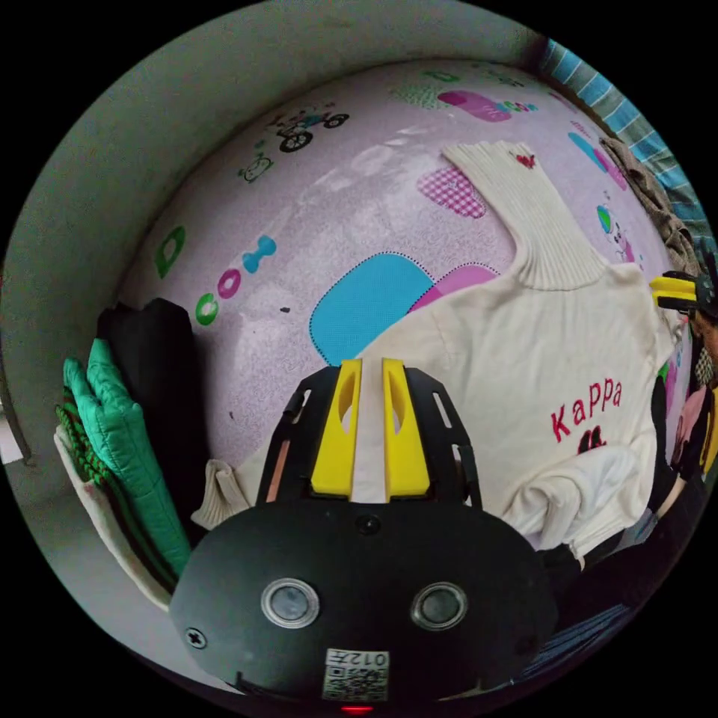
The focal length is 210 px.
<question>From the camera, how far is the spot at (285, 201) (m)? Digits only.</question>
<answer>0.181</answer>
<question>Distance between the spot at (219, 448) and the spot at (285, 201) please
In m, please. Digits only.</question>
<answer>0.296</answer>
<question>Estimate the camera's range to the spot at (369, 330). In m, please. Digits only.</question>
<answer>0.177</answer>
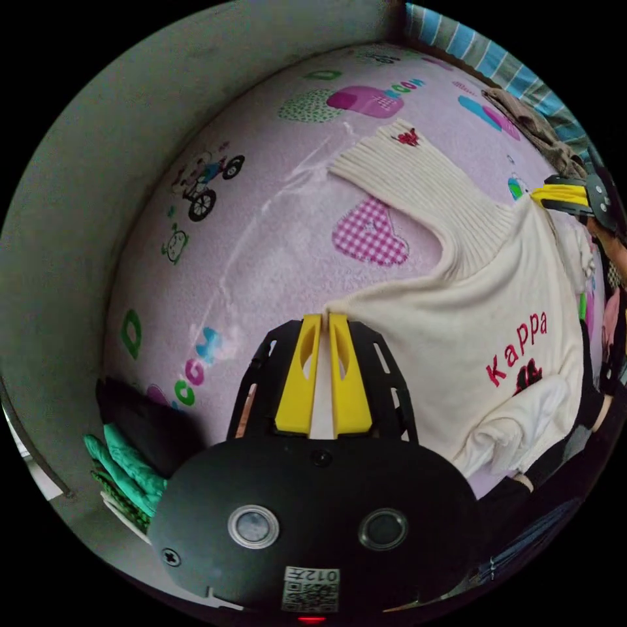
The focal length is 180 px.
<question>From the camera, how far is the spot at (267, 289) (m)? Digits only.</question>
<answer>0.177</answer>
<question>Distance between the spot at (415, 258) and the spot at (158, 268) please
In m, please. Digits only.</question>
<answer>0.327</answer>
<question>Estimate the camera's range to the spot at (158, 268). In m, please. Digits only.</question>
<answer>0.201</answer>
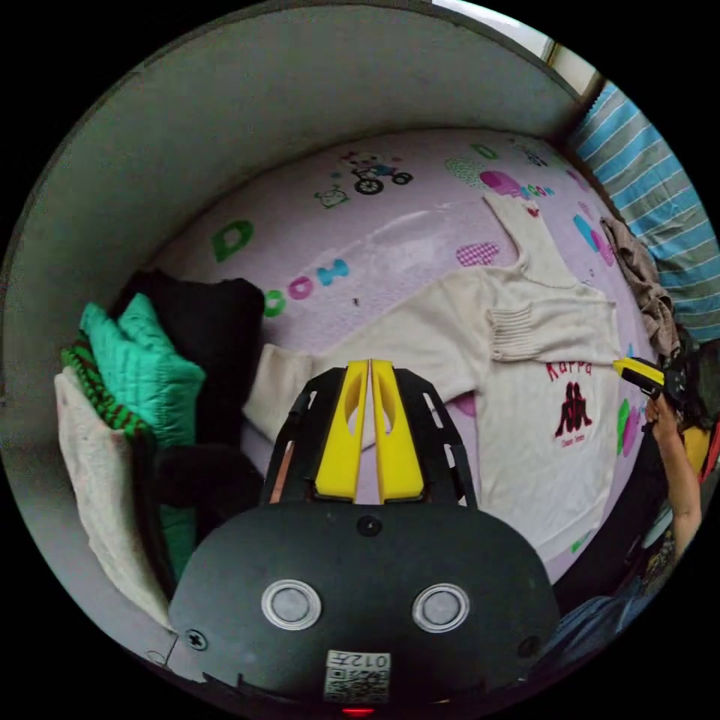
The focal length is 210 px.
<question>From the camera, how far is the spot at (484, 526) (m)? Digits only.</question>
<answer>0.043</answer>
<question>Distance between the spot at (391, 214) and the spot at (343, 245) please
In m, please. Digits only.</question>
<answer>0.092</answer>
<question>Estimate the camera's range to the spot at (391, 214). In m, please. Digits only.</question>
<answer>0.267</answer>
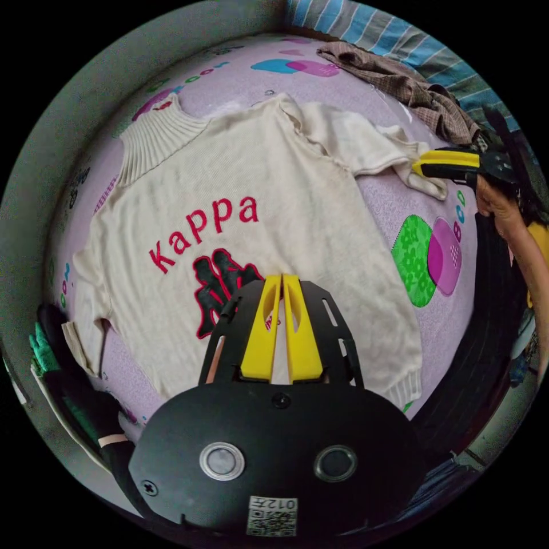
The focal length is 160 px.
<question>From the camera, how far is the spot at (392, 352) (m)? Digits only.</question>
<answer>0.162</answer>
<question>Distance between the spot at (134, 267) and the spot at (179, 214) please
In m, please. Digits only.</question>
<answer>0.091</answer>
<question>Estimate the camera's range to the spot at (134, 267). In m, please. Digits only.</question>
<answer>0.154</answer>
